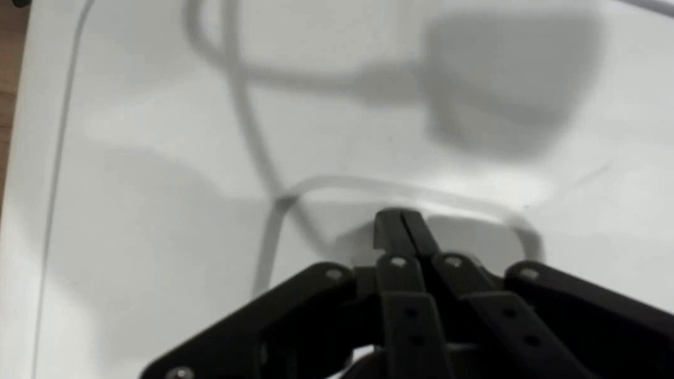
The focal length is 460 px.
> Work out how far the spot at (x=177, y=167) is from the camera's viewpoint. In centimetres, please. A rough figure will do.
17 centimetres.
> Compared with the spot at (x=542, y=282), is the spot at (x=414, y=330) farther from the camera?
Nope.
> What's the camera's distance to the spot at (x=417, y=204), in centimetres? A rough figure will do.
18 centimetres.
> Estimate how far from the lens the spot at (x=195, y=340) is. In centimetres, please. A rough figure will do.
10 centimetres.
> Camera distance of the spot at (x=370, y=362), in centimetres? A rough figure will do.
9 centimetres.
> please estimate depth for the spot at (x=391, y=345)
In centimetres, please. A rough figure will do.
9 centimetres.
